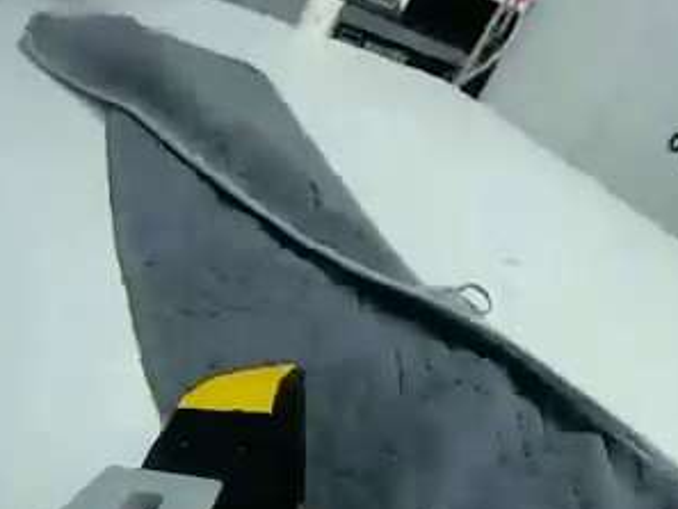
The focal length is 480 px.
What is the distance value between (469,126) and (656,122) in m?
1.999

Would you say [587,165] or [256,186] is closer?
[256,186]

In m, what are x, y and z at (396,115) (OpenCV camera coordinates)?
(0.073, -0.184, 0.623)

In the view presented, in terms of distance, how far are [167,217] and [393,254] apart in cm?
14.0

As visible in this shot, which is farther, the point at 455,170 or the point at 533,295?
the point at 455,170

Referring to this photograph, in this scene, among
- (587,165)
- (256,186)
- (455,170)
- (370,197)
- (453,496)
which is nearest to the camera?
(453,496)

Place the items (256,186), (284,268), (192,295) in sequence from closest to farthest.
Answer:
(192,295)
(284,268)
(256,186)

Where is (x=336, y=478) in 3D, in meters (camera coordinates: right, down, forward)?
(-0.006, 0.074, 0.150)

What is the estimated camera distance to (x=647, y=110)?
83.35 inches

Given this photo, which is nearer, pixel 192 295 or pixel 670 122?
pixel 192 295

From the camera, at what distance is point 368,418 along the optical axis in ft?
0.584

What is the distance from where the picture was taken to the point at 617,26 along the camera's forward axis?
2.141 m

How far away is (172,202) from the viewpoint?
24.3cm

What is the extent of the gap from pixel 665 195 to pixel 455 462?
100.93 inches

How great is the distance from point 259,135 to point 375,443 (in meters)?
0.248

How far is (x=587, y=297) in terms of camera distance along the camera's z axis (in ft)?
1.204

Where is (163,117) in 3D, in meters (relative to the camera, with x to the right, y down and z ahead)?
(-0.124, -0.083, 0.305)

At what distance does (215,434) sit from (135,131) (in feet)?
0.785

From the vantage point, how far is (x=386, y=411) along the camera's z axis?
0.184 m

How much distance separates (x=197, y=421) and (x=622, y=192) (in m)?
2.721

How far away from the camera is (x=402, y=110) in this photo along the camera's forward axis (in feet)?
2.176

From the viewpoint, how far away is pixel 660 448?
21.6 cm

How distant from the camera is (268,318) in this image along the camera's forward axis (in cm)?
20.6
